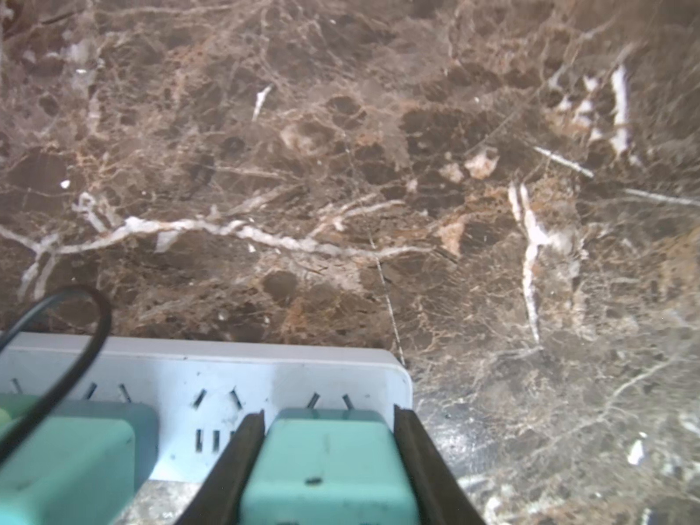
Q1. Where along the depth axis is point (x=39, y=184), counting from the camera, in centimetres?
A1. 13.2 centimetres

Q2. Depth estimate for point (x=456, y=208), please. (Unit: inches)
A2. 5.8 inches

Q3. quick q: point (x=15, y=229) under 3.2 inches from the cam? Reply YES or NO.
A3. NO

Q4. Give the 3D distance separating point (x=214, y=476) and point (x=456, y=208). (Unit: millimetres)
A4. 134 millimetres

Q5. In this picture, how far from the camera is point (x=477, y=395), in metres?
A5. 0.146 metres

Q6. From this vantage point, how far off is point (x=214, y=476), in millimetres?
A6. 64 millimetres

